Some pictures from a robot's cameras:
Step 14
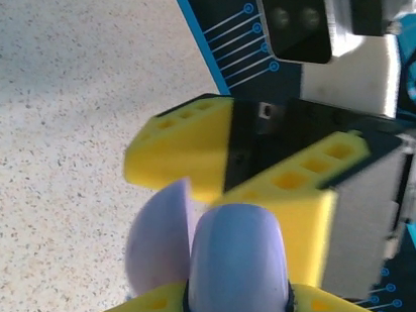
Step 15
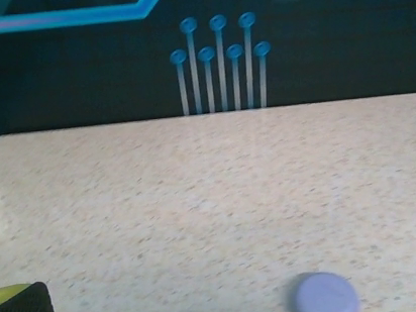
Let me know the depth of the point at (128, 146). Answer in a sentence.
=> The range from the camera to the point at (128, 146) is 514 millimeters.
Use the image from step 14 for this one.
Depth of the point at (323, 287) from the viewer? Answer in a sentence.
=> The point at (323, 287) appears at a camera distance of 125 millimeters.
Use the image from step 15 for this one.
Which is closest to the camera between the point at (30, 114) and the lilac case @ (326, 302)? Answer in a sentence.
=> Comparing how far the point at (30, 114) and the lilac case @ (326, 302) are from the camera, the nearer is the lilac case @ (326, 302).
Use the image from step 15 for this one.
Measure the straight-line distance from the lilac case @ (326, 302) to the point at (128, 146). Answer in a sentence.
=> As the crow flies, the lilac case @ (326, 302) to the point at (128, 146) is 325 millimeters.
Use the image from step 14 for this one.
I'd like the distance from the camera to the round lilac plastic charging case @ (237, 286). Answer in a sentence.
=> The image puts the round lilac plastic charging case @ (237, 286) at a depth of 71 millimeters.
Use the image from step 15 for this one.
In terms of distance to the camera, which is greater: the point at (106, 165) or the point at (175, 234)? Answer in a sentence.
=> When the point at (106, 165) and the point at (175, 234) are compared by camera distance, the farther is the point at (106, 165).
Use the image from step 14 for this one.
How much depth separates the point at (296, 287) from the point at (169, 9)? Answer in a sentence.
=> The additional distance from the camera to the point at (169, 9), beyond the point at (296, 287), is 547 millimeters.
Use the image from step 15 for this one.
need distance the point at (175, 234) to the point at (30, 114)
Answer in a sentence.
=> In the real scene, the point at (175, 234) and the point at (30, 114) are separated by 314 millimeters, point to point.
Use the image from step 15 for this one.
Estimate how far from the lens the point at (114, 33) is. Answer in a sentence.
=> The estimated depth of the point at (114, 33) from the camera is 503 millimeters.
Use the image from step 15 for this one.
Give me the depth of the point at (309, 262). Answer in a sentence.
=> The distance from the camera to the point at (309, 262) comes out to 336 millimeters.
